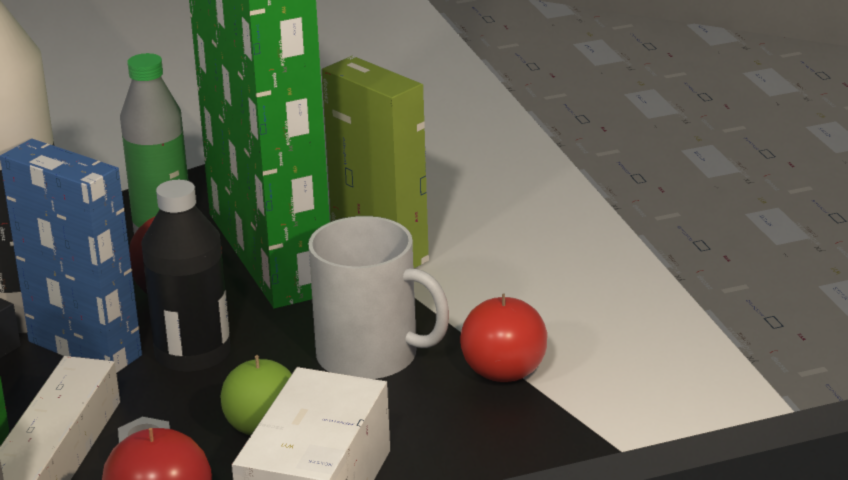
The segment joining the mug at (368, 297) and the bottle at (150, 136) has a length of 30 cm.
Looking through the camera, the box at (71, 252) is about 151 cm away.
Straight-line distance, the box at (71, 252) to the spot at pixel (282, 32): 24 cm.
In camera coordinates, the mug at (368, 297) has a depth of 149 cm.
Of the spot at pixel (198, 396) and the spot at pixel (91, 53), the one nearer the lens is the spot at pixel (198, 396).
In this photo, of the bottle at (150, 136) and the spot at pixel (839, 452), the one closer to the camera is the spot at pixel (839, 452).
